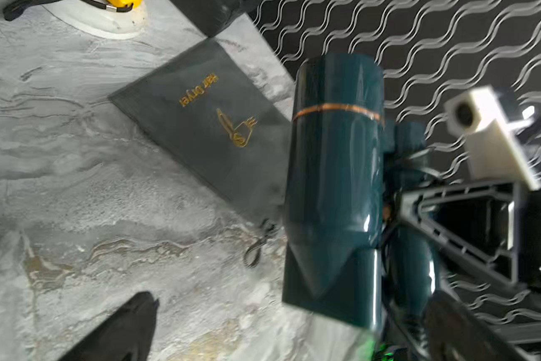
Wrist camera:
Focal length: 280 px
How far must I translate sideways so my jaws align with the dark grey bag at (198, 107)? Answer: 13.2cm left, approximately.
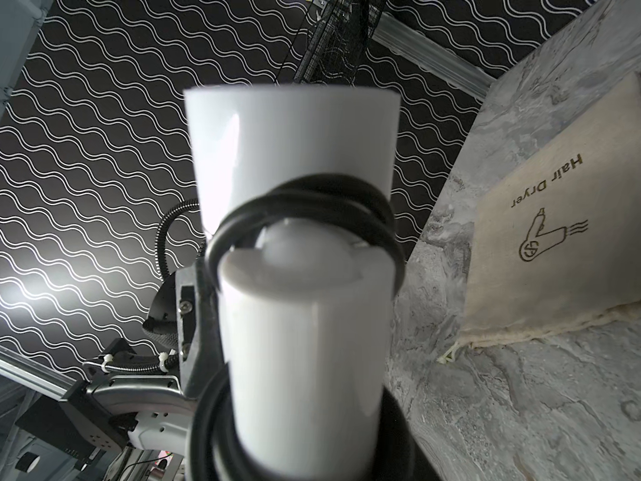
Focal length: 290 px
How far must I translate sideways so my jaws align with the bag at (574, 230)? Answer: 25.3cm right, approximately.
